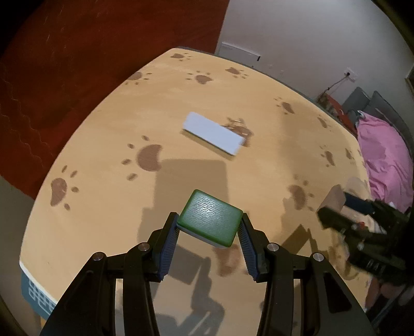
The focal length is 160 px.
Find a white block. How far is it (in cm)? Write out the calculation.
Location: (213, 133)
Edges: (207, 143), (218, 123)
Size in the image = √((218 - 207)² + (143 - 123)²) = 23 px
Actual size ≈ 3.2 cm
Distance from the camera = focal length × actual size / size in the image = 160 × 3.2 / 23 = 22.3 cm
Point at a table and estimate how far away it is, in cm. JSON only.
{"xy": [104, 154], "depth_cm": 19.7}
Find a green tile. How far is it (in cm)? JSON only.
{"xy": [210, 216], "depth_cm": 10.1}
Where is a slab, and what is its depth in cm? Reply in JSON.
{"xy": [335, 197], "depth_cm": 14.7}
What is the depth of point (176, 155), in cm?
22.0
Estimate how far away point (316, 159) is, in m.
0.285
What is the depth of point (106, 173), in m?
0.187
